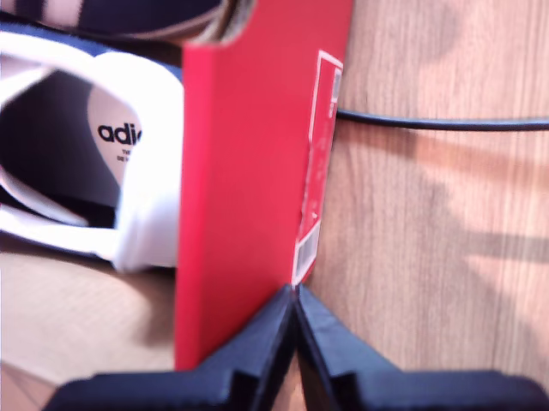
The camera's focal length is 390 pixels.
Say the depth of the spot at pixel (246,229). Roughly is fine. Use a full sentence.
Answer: The distance from the camera to the spot at pixel (246,229) is 10 cm.
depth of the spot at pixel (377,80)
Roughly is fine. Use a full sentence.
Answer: From where the picture was taken, the spot at pixel (377,80) is about 17 cm away.
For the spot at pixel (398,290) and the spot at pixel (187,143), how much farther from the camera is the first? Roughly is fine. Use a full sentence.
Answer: Relative to the spot at pixel (187,143), the spot at pixel (398,290) is further back by 11 cm.
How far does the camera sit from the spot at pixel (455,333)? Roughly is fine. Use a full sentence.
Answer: Looking through the camera, the spot at pixel (455,333) is about 18 cm away.
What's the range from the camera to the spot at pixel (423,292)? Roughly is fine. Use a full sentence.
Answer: The distance from the camera to the spot at pixel (423,292) is 18 cm.
